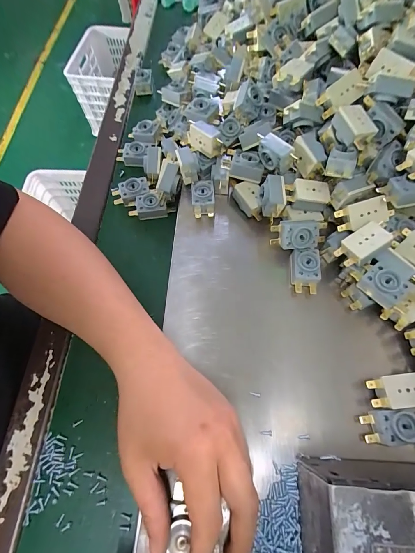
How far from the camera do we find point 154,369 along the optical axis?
231 millimetres

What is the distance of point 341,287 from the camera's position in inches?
12.23

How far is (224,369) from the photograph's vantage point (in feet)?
0.891

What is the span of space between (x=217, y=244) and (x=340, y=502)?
24.1 centimetres

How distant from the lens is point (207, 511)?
17.6 cm

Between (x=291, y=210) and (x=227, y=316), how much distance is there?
136 mm

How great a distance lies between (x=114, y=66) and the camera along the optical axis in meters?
1.587

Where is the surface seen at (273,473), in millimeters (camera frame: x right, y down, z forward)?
(55, 164, 241)

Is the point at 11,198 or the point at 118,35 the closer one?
the point at 11,198

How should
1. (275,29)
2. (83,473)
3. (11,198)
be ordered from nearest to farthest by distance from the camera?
(83,473) < (11,198) < (275,29)

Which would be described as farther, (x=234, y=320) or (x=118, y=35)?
(x=118, y=35)

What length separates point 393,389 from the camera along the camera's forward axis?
0.247 meters

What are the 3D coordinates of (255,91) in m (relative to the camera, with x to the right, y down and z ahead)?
(0.056, -0.216, 0.339)

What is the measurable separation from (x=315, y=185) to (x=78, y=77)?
1418mm

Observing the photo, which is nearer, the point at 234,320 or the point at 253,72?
the point at 234,320

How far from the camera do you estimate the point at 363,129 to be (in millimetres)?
277

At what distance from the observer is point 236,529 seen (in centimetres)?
18.7

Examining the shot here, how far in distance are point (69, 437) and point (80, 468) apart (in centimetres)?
2.9

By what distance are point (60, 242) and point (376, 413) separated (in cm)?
33.3

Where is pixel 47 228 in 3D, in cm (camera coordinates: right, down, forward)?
(-16.3, -4.9, 29.6)

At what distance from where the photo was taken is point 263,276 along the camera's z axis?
314 millimetres

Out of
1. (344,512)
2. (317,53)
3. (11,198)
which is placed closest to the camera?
(344,512)

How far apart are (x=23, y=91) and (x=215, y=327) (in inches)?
85.33
